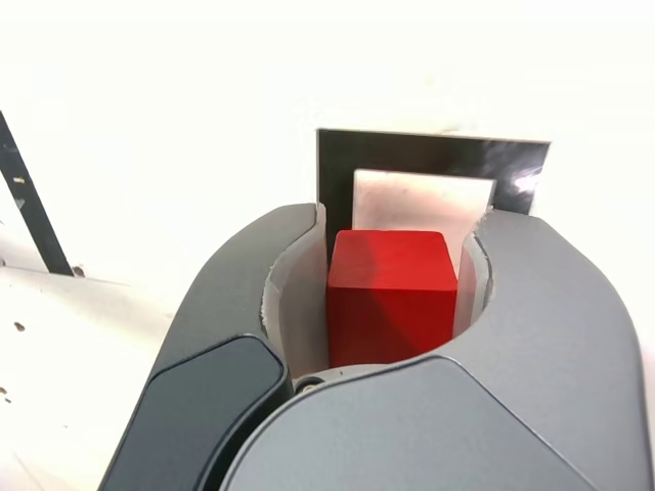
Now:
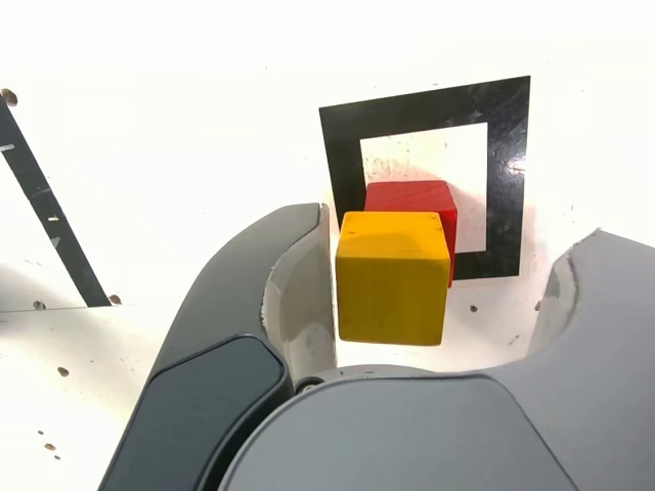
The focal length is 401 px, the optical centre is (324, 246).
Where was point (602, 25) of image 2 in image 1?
[641, 105]
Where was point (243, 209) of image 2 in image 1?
[220, 212]
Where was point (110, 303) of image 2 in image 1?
[72, 273]
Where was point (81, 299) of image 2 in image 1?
[43, 264]
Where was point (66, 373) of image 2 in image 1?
[22, 329]
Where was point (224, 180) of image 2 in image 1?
[204, 180]
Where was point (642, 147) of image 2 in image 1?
[649, 238]
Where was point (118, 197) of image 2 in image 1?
[90, 174]
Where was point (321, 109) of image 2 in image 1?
[320, 131]
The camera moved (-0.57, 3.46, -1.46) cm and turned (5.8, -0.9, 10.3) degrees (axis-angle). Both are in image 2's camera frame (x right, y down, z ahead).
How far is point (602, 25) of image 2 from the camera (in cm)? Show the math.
Match in image 1: (641, 105)
Lens distortion: small
Corrected for the turn = (641, 105) rotated by (-5.8, 0.9, -10.3) degrees = (613, 95)
Parallax in y = 95 - 25 = 70 px
Pixels from centre = 95 - 246 = -151 px
Depth = (focal length * move down - pixels from centre * move ahead) / parallax = (401 * 3.46 - (-151) * (-1.46)) / 70 = (1387.46 - 220.46) / 70 = 1167 / 70 = 16.7 cm
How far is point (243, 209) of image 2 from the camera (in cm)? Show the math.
Match in image 1: (220, 212)
Lens distortion: small
Corrected for the turn = (220, 212) rotated by (-5.8, 0.9, -10.3) degrees = (226, 271)
Parallax in y = 271 - 209 = 62 px
Pixels from centre = 271 - 246 = 25 px
Depth = (focal length * move down - pixels from centre * move ahead) / parallax = (401 * 3.46 - 25 * (-1.46)) / 62 = (1387.46 - (-36.5)) / 62 = 1423.96 / 62 = 23.0 cm
